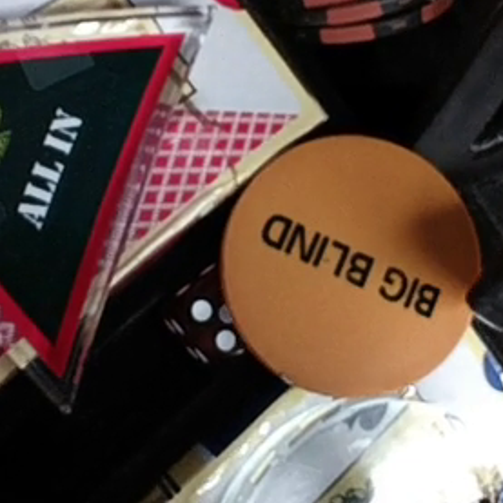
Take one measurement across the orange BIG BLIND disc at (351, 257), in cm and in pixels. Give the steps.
Physical size ≈ 4.6 cm
Opposite edges: (351, 137), (351, 394)
Apparent size = 394 − 137 = 257 px
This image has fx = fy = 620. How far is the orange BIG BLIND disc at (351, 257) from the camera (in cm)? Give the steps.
Depth = focal length × physical size ÷ apparent size = 620 × 4.6 ÷ 257 = 11.1 cm
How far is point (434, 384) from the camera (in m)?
0.121
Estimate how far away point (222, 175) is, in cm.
10.7
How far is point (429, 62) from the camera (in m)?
0.137
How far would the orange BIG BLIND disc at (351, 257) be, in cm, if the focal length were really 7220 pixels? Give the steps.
Depth = focal length × physical size ÷ apparent size = 7220 × 4.6 ÷ 257 = 129.2 cm
